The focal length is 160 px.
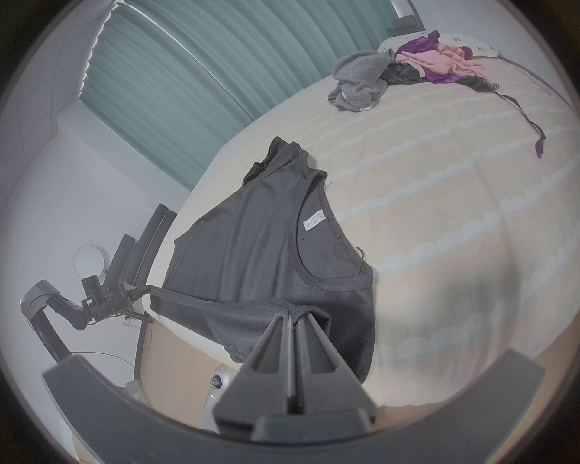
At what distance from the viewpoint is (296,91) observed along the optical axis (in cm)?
115.6

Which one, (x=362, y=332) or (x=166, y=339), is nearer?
(x=362, y=332)

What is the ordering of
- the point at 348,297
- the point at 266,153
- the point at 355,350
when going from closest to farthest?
the point at 355,350, the point at 348,297, the point at 266,153

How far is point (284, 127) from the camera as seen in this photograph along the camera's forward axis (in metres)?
0.524

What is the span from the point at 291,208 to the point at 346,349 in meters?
0.193

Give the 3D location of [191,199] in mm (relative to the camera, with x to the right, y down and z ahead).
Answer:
(-586, -197, 835)

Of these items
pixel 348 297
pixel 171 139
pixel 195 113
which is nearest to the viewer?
pixel 348 297

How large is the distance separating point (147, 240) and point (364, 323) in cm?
247.9

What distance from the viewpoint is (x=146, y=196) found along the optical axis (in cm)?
172.4

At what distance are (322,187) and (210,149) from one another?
2.112m

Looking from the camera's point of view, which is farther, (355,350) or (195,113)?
(195,113)

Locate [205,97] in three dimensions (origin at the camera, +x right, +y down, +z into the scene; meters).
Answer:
(-0.859, -1.385, 1.172)

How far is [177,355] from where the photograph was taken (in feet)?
2.907

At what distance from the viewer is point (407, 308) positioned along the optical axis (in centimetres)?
10.3

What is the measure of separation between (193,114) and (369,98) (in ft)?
6.331

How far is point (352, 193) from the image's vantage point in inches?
7.68

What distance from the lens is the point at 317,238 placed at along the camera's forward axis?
0.189m

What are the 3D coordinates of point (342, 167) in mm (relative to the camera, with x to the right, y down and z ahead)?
(84, -102, 230)

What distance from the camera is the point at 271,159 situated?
363 millimetres

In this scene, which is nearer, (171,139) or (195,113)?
(195,113)

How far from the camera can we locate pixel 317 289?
15.2cm

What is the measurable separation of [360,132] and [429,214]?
0.691 ft

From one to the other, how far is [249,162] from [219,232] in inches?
11.56
